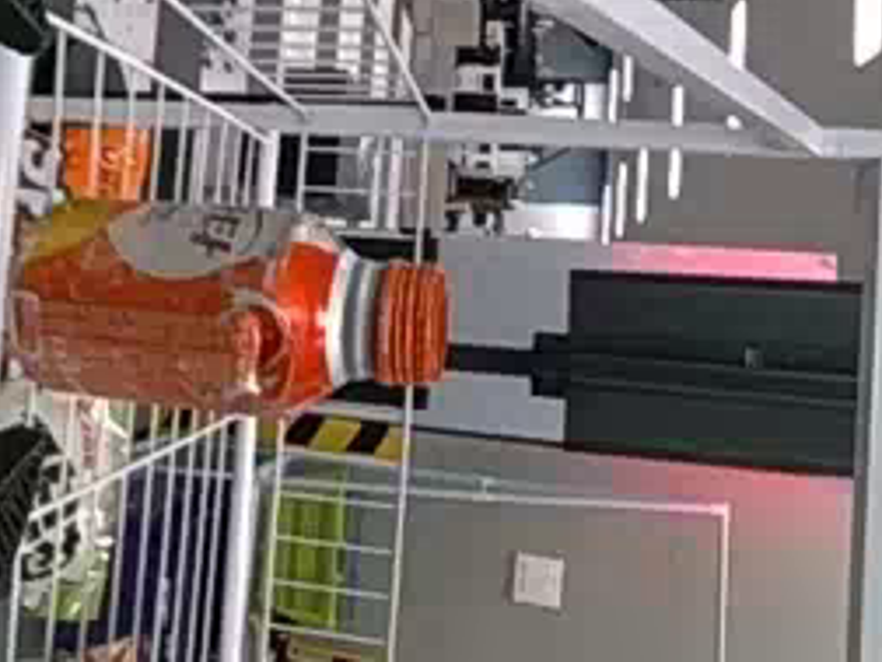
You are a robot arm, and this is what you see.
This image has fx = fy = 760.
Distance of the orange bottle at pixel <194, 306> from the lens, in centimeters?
22 cm

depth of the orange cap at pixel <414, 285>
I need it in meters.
0.23 m

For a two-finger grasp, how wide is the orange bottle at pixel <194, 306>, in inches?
2 in

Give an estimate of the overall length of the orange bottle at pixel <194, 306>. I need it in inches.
5 in

